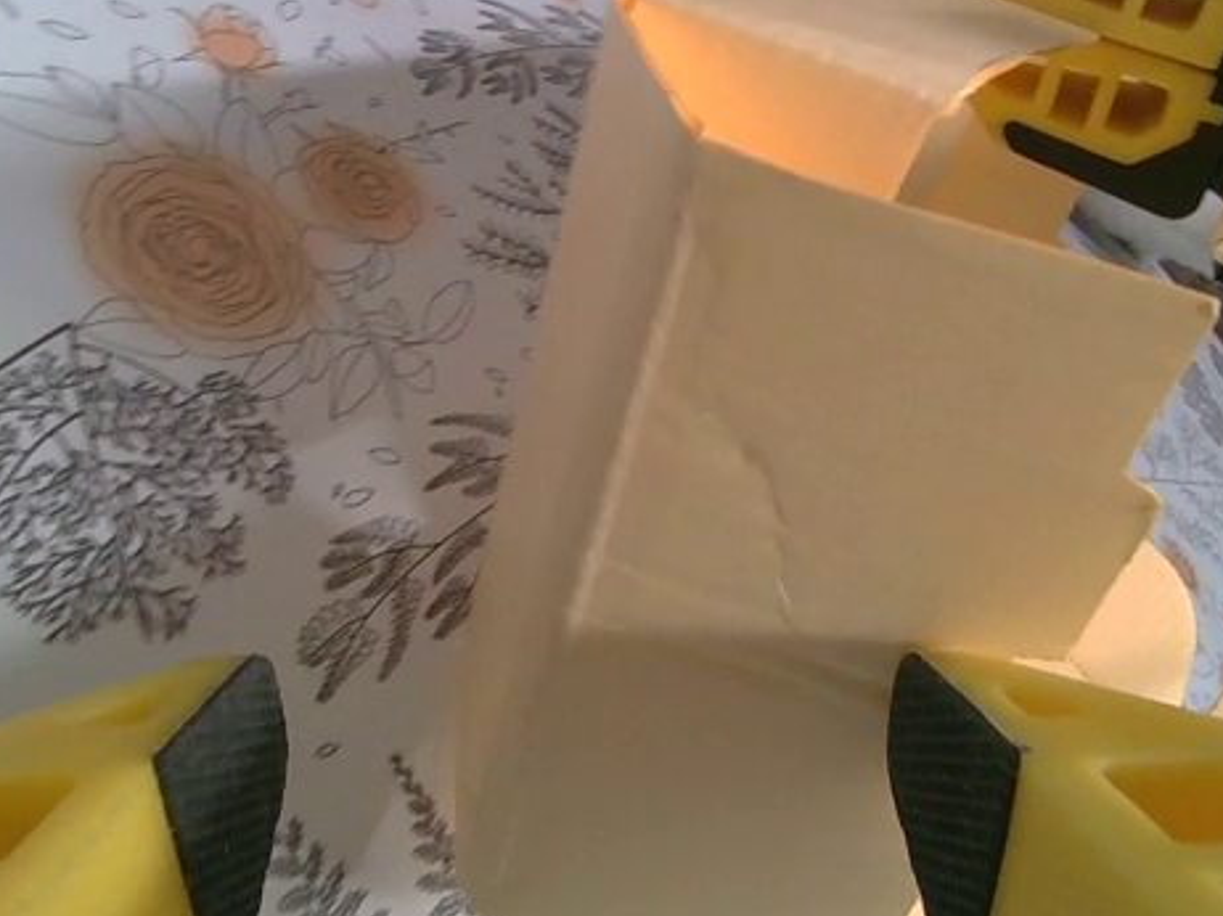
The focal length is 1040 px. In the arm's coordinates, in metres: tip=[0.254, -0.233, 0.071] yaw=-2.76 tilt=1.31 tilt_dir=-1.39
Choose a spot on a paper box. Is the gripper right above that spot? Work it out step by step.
Paper box: pixel (840, 409)
Going straight down, the gripper lands at: (590, 701)
Gap right in the image ~ 0.000 m
Gap up in the image ~ 0.011 m
Image right, in the arm's axes = (cos(yaw), sin(yaw)) = (cos(-2.76), sin(-2.76)) = (-0.928, -0.372)
Image up, in the arm's axes = (-sin(yaw), cos(yaw)) = (0.372, -0.928)
Move = gap right * image right + gap up * image up = 0.000 * (-0.928, -0.372) + 0.011 * (0.372, -0.928) = (0.004, -0.010) m
Target = tip + move = (0.254, -0.233) + (0.004, -0.010) = (0.258, -0.243) m
Distance to move = sqrt(0.004**2 + (-0.010)**2) = 0.011 m
Lined up (within 0.02 m)? 0.011 < 0.02, so yes
